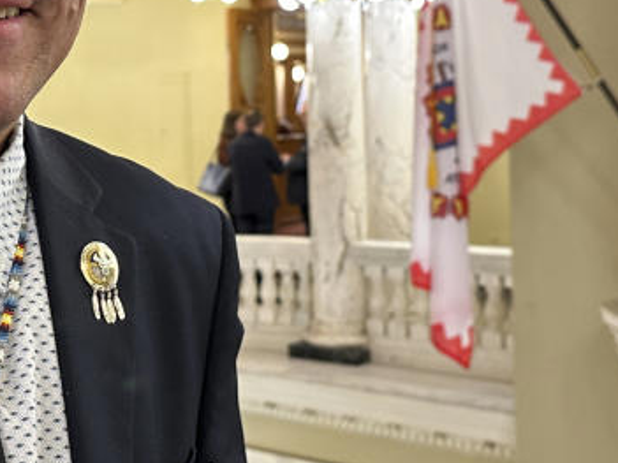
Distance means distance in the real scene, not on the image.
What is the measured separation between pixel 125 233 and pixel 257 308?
712 cm

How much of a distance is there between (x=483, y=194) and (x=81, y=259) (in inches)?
443

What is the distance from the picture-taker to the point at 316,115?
7.94 metres

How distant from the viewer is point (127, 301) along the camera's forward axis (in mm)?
1396

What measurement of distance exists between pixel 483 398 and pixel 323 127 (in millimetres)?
2118

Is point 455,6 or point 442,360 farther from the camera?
point 442,360

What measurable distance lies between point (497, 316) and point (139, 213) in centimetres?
600

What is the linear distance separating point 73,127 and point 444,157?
998 centimetres

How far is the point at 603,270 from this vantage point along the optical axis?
574 cm

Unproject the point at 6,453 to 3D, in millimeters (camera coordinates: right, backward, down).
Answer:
(-327, -1235, 240)

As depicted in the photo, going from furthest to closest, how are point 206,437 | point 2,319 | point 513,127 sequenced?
point 513,127 > point 206,437 > point 2,319

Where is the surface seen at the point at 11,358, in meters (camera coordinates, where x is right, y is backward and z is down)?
(-0.33, -1.28, 0.14)

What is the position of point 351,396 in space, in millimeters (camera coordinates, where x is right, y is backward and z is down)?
(250, -7439, 1035)

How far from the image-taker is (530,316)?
6.07 metres

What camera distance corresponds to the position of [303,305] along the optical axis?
833 cm

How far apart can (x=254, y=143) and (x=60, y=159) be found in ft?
27.4

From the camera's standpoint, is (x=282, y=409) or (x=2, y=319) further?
(x=282, y=409)

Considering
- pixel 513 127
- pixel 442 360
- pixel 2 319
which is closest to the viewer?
pixel 2 319

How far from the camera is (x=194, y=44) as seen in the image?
14304mm

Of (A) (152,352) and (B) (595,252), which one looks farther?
(B) (595,252)

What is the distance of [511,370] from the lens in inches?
287

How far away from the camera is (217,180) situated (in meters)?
10.2

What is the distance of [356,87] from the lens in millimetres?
7883
